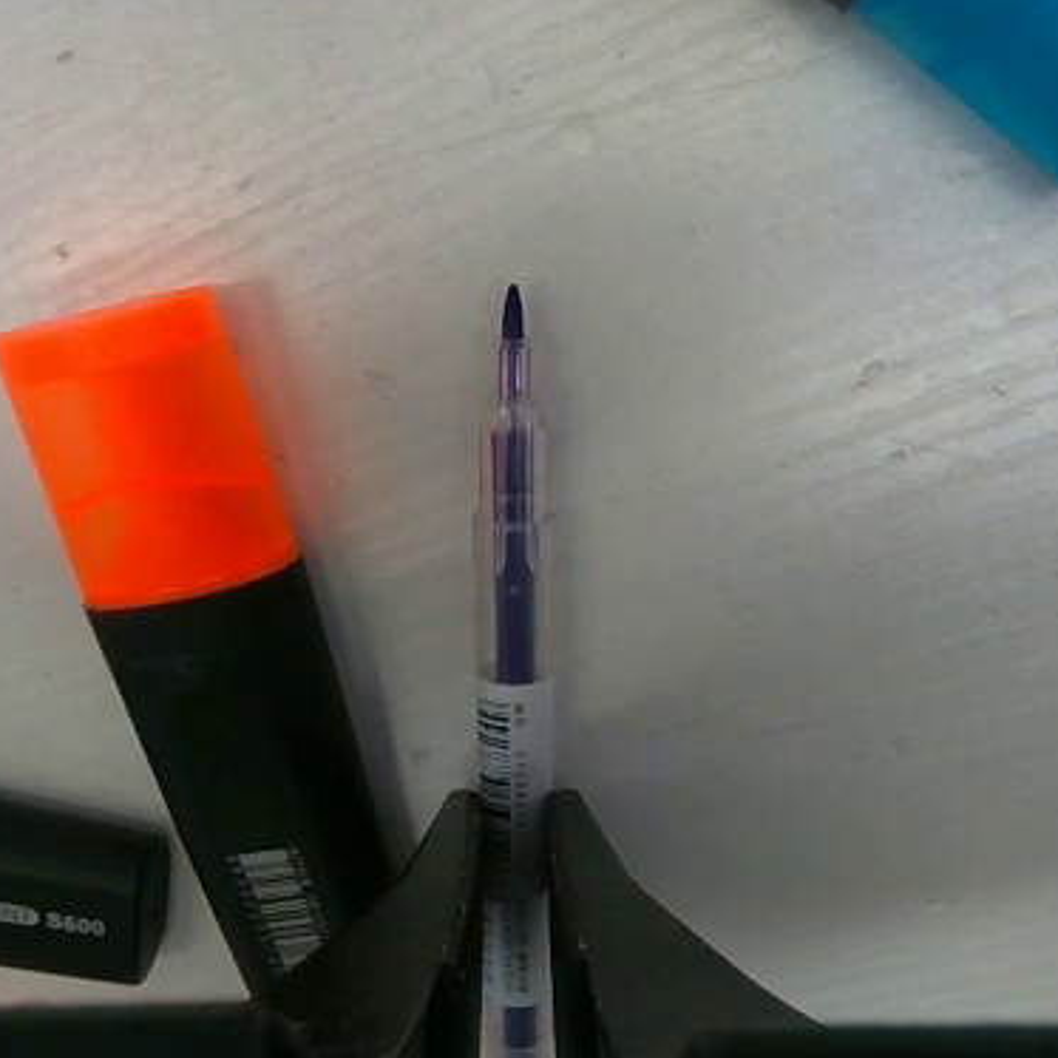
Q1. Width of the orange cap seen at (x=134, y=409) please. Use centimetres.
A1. 2.4 centimeters

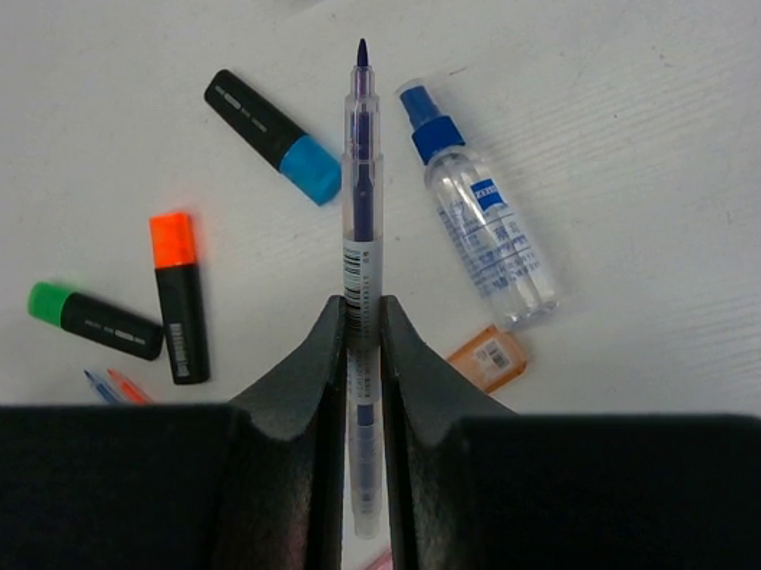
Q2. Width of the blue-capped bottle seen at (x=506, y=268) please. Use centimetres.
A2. 3.0 centimeters

